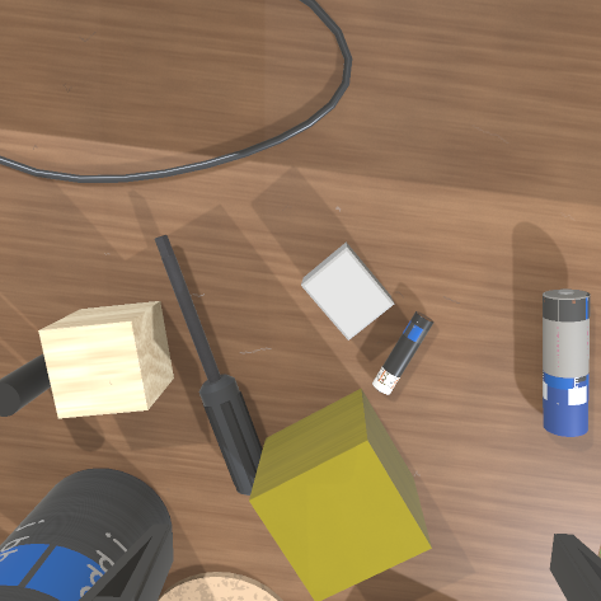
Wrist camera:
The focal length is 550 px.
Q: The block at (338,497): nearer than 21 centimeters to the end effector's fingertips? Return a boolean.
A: true
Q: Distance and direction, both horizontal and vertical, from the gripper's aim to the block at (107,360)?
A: left: 10.6 centimeters, up: 0.9 centimeters
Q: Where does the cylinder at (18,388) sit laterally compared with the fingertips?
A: left: 14.8 centimeters
